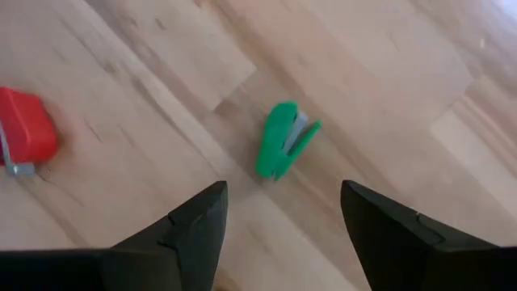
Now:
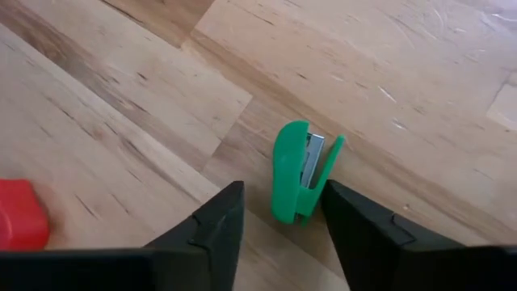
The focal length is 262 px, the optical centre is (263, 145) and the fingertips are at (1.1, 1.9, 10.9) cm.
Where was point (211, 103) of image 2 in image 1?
[219, 65]
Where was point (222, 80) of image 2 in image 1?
[233, 46]
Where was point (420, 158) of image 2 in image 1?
[375, 149]
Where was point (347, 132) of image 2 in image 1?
[326, 118]
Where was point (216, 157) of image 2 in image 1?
[216, 113]
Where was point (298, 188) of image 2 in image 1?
[279, 154]
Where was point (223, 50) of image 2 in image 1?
[238, 18]
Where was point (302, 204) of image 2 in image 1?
[279, 166]
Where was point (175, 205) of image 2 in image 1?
[176, 147]
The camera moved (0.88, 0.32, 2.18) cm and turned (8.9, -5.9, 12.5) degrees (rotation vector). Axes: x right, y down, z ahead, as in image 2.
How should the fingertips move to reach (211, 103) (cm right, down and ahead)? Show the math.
Same point in image 1: (219, 65)
Lens distortion: small
Corrected for the turn = (219, 65) rotated by (-8.9, 5.9, -12.5) degrees = (236, 116)
Disparity in x = 236 - 211 = 25 px
Pixels from centre = 236 - 263 = -27 px
Depth = (focal length · move right - pixels from centre · move ahead) / disparity = (262 · 0.88 - (-27) · 2.18) / 25 = (230.56 - (-58.86)) / 25 = 289.42 / 25 = 11.6 cm
Right of the camera = (x - centre x) · depth / focal length = (211 - 263) · 11.6 / 262 = -2.3 cm
Down from the camera = (y - centre y) · depth / focal length = (103 - 145) · 11.6 / 262 = -1.9 cm
Offset = (right, down, depth) - fingertips = (-2.3, -1.9, 11.6) - (1.1, 1.9, 10.9) = (-3.4, -3.8, 0.7) cm
Between the fingers? no
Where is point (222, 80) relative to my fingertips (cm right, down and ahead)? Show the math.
Same point in image 1: (233, 46)
Lens distortion: small
Corrected for the turn = (233, 46) rotated by (-8.9, 5.9, -12.5) degrees = (245, 96)
Disparity in x = 245 - 222 = 23 px
Pixels from centre = 245 - 263 = -18 px
Depth = (focal length · move right - pixels from centre · move ahead) / disparity = (262 · 0.88 - (-18) · 2.18) / 23 = (230.56 - (-39.24)) / 23 = 269.8 / 23 = 11.7 cm
Right of the camera = (x - centre x) · depth / focal length = (222 - 263) · 11.7 / 262 = -1.8 cm
Down from the camera = (y - centre y) · depth / focal length = (80 - 145) · 11.7 / 262 = -2.9 cm
Offset = (right, down, depth) - fingertips = (-1.8, -2.9, 11.7) - (1.1, 1.9, 10.9) = (-2.9, -4.8, 0.8) cm
Between the fingers? no
